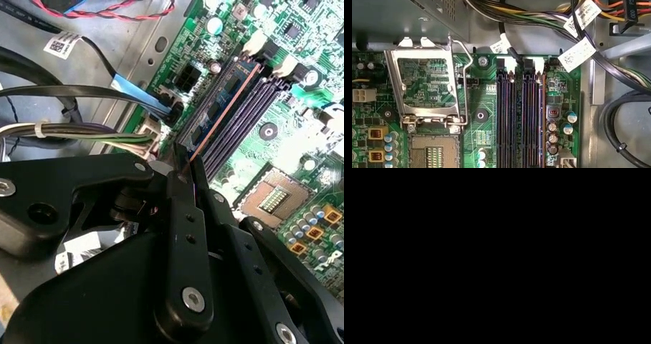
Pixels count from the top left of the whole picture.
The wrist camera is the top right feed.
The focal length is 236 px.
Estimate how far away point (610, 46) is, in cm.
19.4
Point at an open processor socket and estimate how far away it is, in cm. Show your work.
Pixel: (430, 156)
Edges: (411, 159), (459, 159)
Apparent size = 459 - 411 = 48 px
True size ≈ 3.9 cm
Distance = focal length · true size / apparent size = 236 · 3.9 / 48 = 19.2 cm
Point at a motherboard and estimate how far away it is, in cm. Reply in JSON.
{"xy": [478, 132], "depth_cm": 19.2}
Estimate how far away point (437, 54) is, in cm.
16.3
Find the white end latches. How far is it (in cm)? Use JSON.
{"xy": [514, 62], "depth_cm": 17.2}
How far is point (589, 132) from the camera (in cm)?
20.5
